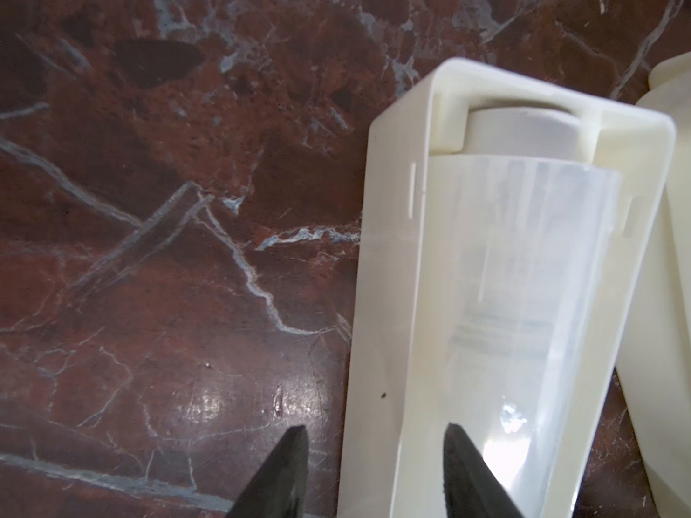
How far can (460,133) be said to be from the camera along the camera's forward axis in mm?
97

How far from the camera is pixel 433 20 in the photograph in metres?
0.134

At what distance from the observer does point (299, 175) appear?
13.6 centimetres

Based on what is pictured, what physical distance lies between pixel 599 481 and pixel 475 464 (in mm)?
254

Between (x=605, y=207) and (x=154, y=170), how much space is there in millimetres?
153

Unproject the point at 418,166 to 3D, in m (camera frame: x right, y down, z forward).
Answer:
(0.020, -0.023, 0.083)

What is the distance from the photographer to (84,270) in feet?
0.422

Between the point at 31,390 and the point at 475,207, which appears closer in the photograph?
the point at 475,207

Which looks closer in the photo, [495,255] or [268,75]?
[495,255]

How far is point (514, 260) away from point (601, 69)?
145 millimetres

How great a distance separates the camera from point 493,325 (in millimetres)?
91

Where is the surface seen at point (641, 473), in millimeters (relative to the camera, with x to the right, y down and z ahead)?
(246, 167, 234)

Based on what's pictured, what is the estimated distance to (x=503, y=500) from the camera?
62 millimetres

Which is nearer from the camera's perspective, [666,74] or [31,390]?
[31,390]

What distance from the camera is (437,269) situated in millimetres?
96

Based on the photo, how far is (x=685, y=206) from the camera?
0.105m

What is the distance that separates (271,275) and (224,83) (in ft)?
0.238
